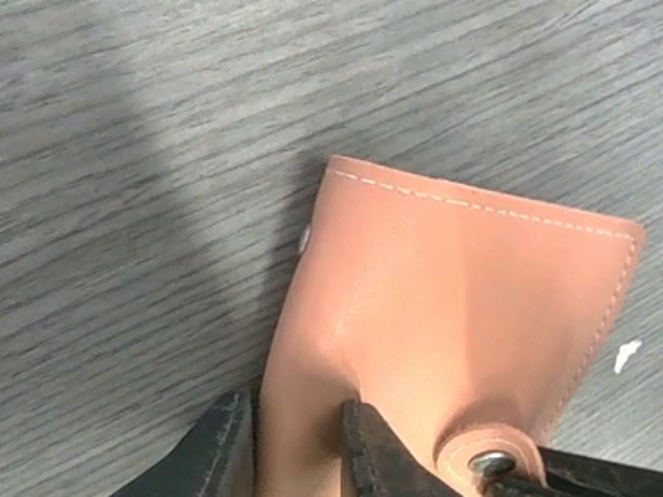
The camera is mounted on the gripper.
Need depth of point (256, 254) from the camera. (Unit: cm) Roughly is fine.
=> approximately 14 cm
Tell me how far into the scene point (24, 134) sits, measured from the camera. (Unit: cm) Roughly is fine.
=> approximately 12 cm
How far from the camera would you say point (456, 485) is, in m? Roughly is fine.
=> approximately 0.16 m
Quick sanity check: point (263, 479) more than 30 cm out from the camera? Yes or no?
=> no
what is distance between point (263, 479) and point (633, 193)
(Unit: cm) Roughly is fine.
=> approximately 11 cm
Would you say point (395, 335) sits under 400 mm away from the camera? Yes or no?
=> yes
